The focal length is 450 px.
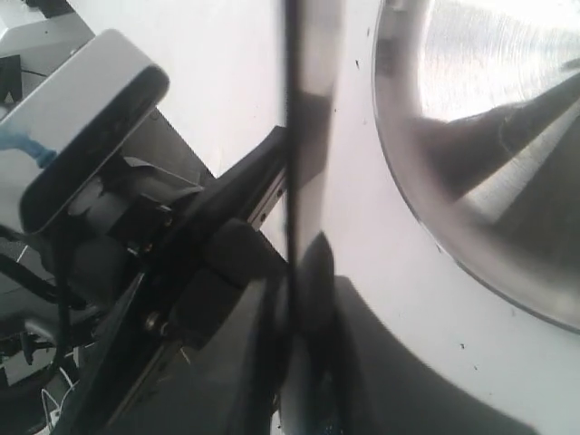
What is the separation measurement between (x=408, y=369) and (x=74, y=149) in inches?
4.98

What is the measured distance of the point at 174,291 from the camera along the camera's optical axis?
0.603ft

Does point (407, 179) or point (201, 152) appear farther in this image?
point (201, 152)

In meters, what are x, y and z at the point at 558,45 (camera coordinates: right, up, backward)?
(0.130, 0.074, -0.218)

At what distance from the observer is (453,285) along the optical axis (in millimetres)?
282

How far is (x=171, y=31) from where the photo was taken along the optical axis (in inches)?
21.11

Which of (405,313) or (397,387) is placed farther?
(405,313)

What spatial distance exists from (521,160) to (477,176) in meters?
0.025

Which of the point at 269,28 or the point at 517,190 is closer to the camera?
the point at 517,190

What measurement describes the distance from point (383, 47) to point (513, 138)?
0.315 feet

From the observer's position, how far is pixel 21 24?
133.6 centimetres

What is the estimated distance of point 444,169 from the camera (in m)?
0.270

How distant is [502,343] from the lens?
0.262m

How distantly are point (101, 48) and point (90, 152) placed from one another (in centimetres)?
3.6

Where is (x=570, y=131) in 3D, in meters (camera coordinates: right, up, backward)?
(0.137, 0.032, -0.219)

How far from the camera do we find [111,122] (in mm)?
153

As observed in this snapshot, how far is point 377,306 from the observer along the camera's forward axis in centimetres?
33.4
